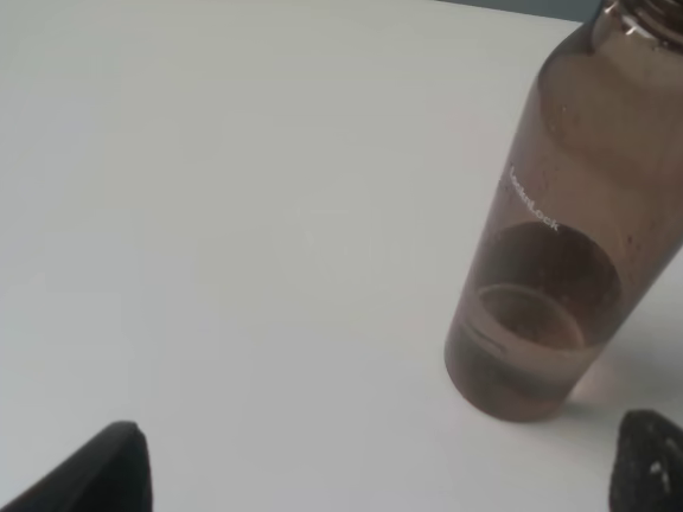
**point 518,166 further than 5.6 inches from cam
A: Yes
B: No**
A: Yes

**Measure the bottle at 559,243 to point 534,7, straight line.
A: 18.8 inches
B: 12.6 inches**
A: 18.8 inches

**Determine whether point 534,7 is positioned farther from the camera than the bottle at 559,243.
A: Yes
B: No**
A: Yes

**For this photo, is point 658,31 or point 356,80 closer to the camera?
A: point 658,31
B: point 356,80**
A: point 658,31

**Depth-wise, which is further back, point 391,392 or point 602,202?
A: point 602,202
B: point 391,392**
B: point 391,392

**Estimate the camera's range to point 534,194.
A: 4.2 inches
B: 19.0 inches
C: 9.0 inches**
C: 9.0 inches

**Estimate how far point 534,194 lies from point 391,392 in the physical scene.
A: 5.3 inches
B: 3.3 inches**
A: 5.3 inches

